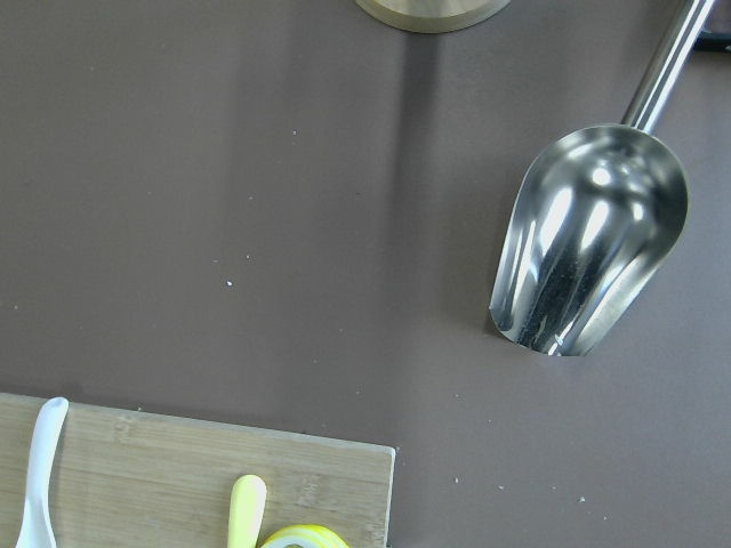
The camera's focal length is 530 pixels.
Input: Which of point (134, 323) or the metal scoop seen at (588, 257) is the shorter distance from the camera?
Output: the metal scoop seen at (588, 257)
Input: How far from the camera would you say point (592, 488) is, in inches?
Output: 13 inches
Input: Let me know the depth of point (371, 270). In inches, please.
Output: 15 inches
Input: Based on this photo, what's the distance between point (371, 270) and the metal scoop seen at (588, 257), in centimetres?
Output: 14 centimetres
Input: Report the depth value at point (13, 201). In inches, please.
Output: 16 inches
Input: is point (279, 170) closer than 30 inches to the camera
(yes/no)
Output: yes
